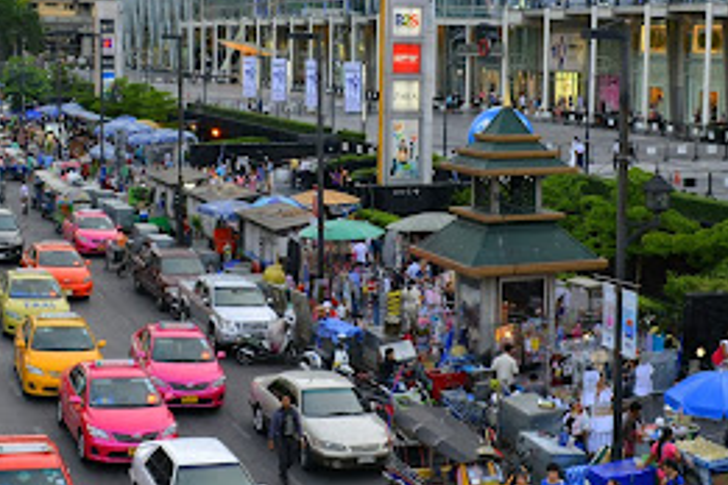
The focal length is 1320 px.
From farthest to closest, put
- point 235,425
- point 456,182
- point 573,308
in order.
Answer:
point 456,182 > point 573,308 > point 235,425

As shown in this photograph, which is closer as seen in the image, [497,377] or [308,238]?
[497,377]

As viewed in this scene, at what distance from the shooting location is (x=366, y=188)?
136 ft

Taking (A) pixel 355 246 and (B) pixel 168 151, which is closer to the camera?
(A) pixel 355 246

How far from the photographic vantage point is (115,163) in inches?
2452

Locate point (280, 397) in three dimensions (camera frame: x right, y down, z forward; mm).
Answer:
(-1362, 2522, 21913)

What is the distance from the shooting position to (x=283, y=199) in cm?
3885

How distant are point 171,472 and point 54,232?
103 ft

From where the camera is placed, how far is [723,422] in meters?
22.3

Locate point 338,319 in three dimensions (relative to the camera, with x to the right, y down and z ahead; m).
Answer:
(-0.54, 1.68, 29.42)

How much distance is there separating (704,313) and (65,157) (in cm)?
4819

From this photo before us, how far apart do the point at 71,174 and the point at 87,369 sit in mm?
36572

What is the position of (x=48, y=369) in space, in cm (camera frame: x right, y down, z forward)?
(-573, 229, 2446)

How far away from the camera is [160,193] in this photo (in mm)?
47922

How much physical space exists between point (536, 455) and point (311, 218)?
674 inches

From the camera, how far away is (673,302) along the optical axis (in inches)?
1127

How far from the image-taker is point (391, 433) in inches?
856

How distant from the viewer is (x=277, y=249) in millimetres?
36918

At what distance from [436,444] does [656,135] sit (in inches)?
2110

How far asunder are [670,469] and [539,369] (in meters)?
8.66

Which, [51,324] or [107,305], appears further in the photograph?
[107,305]

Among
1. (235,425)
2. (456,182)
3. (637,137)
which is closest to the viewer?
(235,425)

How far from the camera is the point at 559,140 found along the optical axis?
210ft
